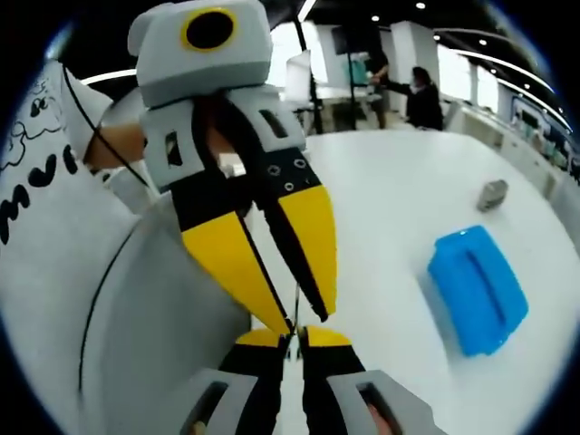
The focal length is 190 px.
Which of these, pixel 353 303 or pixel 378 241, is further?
pixel 378 241

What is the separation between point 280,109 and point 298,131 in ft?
0.061

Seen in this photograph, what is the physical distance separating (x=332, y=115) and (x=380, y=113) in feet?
2.339

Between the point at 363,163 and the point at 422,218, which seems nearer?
the point at 422,218

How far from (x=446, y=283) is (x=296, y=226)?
0.234m

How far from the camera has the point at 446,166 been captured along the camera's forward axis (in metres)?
0.412

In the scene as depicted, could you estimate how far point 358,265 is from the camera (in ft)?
0.860

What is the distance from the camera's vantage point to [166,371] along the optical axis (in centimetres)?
17.0

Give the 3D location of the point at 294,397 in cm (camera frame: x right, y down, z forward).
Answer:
(0.2, 18.3, 15.4)

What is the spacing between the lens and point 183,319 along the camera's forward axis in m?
0.232

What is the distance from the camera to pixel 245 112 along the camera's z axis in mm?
83

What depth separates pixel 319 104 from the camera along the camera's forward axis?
0.723 m

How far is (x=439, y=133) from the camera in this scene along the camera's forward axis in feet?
2.022

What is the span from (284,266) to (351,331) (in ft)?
0.443

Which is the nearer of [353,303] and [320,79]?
[353,303]

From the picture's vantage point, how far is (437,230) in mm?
272

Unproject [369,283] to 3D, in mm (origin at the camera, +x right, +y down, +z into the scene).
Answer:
(104, 70, 239)

